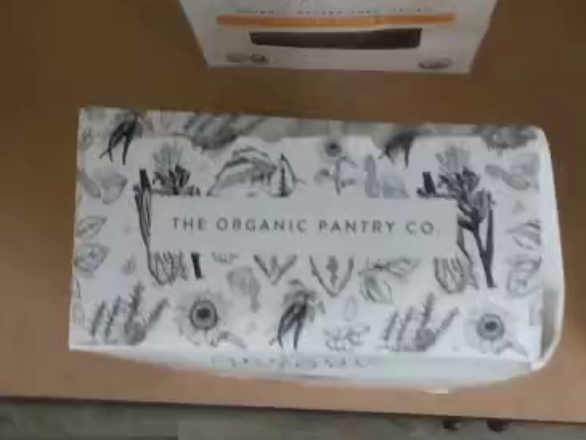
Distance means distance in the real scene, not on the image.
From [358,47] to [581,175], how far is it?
4.49 inches

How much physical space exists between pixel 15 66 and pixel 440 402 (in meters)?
0.247

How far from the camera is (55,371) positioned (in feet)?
1.390

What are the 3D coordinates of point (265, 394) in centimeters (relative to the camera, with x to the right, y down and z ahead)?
(-1.2, 7.5, 41.6)

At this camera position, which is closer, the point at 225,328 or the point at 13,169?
the point at 225,328

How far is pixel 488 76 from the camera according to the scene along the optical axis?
44.6 centimetres

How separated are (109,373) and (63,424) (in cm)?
8.5

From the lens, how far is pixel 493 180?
23.7 cm

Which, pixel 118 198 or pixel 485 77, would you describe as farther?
pixel 485 77

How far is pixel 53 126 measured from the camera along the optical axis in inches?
17.51

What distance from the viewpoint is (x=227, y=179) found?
24.4 centimetres

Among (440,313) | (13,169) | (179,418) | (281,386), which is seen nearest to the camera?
(440,313)

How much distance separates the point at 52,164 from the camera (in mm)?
441

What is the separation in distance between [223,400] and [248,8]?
6.55 inches

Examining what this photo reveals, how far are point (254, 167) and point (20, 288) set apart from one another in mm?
222

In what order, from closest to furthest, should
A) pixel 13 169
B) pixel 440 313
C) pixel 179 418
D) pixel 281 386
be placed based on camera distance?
pixel 440 313 < pixel 281 386 < pixel 13 169 < pixel 179 418

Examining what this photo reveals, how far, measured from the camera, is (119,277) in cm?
24.4

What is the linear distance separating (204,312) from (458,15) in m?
0.192

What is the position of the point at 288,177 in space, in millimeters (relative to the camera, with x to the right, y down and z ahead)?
(-1, -11, 242)

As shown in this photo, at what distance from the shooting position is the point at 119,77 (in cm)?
44.9

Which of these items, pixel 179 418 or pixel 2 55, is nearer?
pixel 2 55

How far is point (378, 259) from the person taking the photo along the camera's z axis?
0.238 meters

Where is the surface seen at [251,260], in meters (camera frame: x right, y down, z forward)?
(-0.010, 0.010, 0.241)
